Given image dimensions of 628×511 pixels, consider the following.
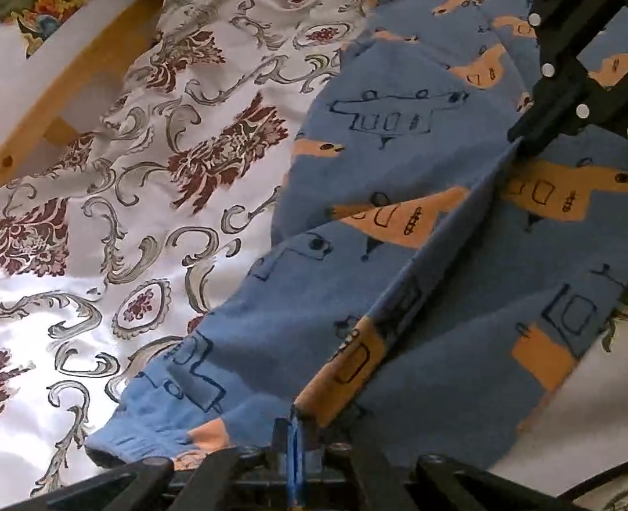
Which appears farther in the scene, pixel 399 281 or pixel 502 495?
pixel 399 281

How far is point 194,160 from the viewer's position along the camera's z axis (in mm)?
509

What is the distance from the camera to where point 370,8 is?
45.9 centimetres

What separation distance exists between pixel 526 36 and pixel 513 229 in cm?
20.1

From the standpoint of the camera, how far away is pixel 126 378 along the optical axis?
287 mm

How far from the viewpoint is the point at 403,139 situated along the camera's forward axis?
26.6cm

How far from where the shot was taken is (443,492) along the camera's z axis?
7.0 centimetres

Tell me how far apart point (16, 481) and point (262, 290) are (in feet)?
0.663

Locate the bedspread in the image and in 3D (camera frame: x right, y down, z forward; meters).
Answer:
(68, 225), at (-0.313, -0.049, 0.490)

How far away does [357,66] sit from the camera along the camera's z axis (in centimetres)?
32.3

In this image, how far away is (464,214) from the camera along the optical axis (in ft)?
0.634

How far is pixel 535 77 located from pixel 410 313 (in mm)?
209

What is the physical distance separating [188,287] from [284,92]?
25.5cm

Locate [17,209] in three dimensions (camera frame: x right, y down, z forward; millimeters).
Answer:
(-445, -88, 541)

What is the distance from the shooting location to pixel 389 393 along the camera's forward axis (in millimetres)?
169

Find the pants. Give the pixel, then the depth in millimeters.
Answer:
(410, 196), 239 millimeters

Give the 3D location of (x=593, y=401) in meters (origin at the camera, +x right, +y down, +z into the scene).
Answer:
(0.106, 0.049, 0.129)

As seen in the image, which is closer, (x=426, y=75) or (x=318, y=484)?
(x=318, y=484)

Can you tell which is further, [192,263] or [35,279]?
[35,279]
